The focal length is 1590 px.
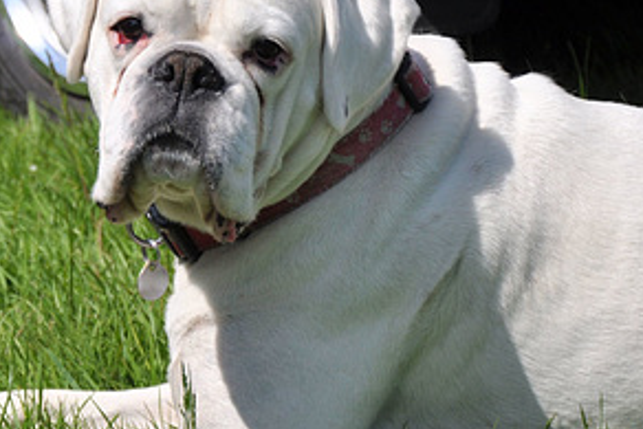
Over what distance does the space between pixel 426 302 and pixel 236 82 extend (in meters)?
0.49

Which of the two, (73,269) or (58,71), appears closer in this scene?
(73,269)

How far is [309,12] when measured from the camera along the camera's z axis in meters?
2.49

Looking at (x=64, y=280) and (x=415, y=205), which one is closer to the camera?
(x=415, y=205)

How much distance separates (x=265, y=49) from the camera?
2.46 metres

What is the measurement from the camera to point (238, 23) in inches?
95.5

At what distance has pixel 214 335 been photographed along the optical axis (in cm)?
258

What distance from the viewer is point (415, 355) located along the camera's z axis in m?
2.62

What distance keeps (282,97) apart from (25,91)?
1.75 m

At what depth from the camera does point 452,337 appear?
261 centimetres

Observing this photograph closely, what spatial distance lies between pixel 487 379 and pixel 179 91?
698mm

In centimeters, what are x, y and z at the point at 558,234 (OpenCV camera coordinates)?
(38, 3, 259)

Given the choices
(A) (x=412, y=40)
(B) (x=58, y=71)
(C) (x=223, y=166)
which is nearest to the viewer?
(C) (x=223, y=166)

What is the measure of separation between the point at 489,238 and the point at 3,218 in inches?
52.5

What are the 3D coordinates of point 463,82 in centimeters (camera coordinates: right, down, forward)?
(24, -23, 273)

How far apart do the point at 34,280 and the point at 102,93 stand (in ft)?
2.55

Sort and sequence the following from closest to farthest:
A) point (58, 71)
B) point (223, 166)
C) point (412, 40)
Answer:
point (223, 166) → point (412, 40) → point (58, 71)

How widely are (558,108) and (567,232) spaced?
9.5 inches

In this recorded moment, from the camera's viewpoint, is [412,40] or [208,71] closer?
[208,71]

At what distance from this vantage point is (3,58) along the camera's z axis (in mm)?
4100

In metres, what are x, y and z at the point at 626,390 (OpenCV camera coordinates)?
(0.48, 0.28, 2.57)

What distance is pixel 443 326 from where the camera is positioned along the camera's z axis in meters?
2.61

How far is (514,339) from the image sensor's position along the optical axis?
2.59m
